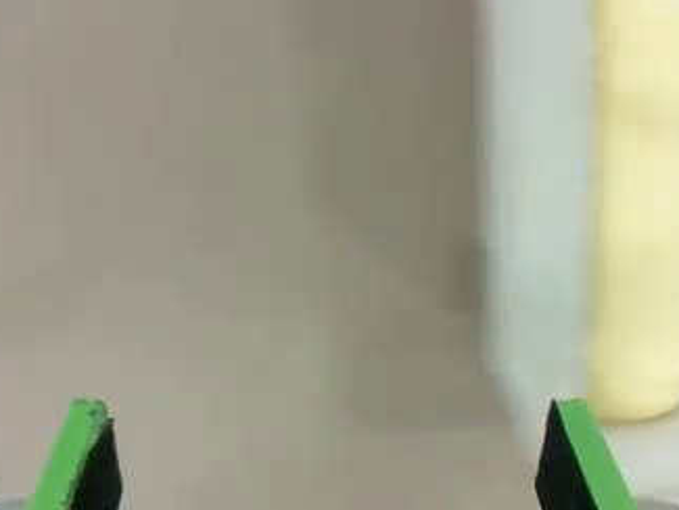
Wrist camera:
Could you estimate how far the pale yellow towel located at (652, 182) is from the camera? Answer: 28.2 cm
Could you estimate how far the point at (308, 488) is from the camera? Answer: 42.4 cm
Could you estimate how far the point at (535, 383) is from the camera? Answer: 30.8 cm
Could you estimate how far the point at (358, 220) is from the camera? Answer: 36.6 cm
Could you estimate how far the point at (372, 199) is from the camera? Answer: 36.2 cm
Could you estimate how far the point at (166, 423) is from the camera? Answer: 40.8 cm
